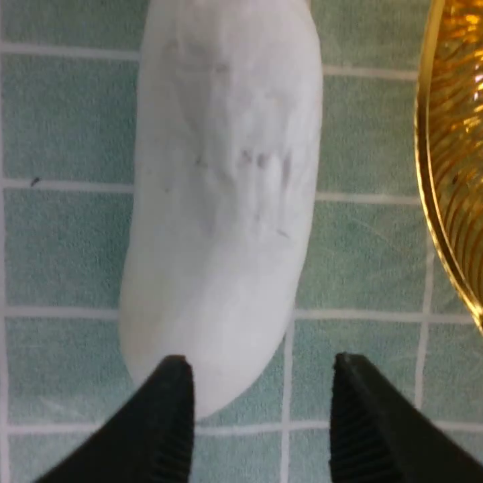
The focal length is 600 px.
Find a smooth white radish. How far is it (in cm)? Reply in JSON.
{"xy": [224, 201], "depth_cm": 14.9}
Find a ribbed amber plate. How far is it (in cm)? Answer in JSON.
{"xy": [459, 221], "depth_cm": 20.0}
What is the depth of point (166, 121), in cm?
15.1
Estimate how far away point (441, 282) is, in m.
0.21
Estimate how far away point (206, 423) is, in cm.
21.0
